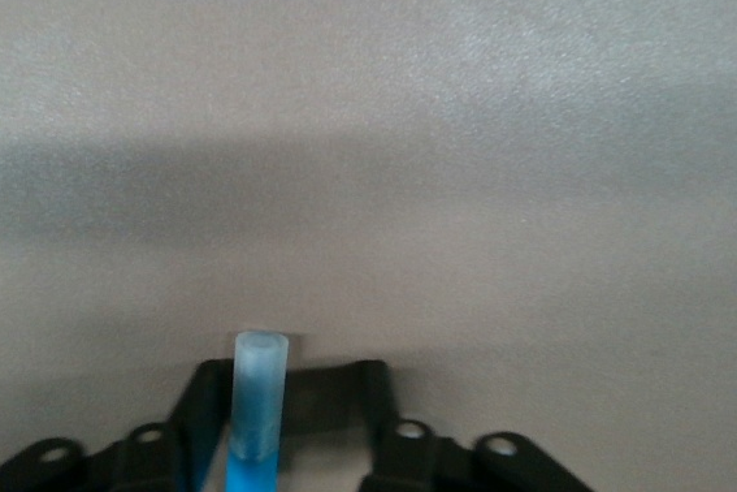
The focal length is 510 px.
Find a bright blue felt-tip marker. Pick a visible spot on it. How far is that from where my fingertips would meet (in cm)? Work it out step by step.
Where the fingertips would meet: pixel (291, 387), depth ≈ 16.4 cm
Bright blue felt-tip marker: pixel (259, 350), depth ≈ 14.0 cm
Forward = object depth − fingertip depth = 14.0 − 16.4 = -2.4 cm
Right of the fingertips ≈ -0.7 cm
Down from the fingertips ≈ -1.9 cm
Straight-line distance = √(forward² + right² + down²) = √((-2.4)² + (-0.7)² + (-1.9)²) = 3.1 cm
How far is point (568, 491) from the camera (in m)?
0.09
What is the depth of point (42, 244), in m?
0.15
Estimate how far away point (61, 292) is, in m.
0.15
